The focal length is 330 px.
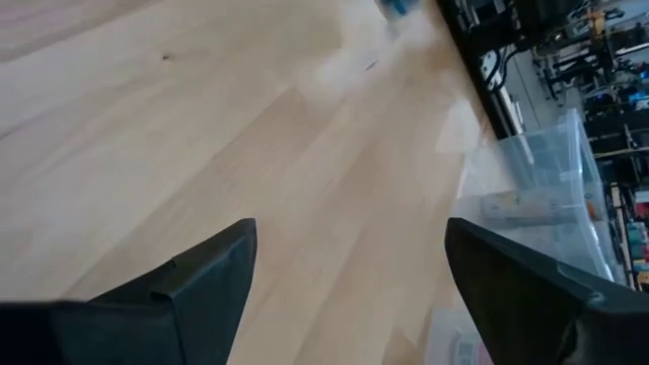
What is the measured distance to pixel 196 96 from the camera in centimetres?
21.5

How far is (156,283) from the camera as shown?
0.065m

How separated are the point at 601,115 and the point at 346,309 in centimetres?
484.2

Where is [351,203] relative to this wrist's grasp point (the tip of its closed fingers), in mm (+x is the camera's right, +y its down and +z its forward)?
(17, 3, 197)

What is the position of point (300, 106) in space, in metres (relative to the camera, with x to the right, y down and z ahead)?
(-0.018, -0.062, 0.282)

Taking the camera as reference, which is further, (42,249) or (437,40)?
(437,40)

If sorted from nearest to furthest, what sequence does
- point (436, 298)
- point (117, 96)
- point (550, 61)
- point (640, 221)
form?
point (117, 96) < point (436, 298) < point (640, 221) < point (550, 61)

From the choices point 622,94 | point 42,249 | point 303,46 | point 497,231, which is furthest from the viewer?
point 622,94

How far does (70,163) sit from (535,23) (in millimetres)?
630

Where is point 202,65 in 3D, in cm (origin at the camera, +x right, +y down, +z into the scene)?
(-8.1, -7.8, 22.3)

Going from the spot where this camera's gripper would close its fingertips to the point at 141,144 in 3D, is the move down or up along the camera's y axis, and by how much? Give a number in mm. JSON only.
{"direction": "up", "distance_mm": 39}

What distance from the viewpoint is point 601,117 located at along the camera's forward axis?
376.8 centimetres

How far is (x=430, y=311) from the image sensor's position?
36.9 centimetres

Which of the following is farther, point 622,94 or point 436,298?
point 622,94

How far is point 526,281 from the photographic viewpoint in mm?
74

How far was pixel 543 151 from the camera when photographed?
1.410 ft

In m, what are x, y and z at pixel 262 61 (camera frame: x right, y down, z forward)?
(-0.047, -0.094, 0.260)

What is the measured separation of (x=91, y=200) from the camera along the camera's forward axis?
0.165 metres

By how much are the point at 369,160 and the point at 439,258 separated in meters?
0.164

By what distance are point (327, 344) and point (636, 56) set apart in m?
5.155

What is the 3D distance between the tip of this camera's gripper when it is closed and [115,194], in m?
0.136

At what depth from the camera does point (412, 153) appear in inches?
15.83

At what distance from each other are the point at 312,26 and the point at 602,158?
4.083 m

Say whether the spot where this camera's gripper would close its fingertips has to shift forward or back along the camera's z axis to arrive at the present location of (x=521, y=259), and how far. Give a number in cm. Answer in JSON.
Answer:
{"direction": "back", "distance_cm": 3.2}

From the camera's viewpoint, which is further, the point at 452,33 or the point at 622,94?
the point at 622,94

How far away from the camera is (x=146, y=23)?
20.1 centimetres

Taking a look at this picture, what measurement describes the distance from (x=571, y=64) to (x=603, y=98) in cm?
57.9
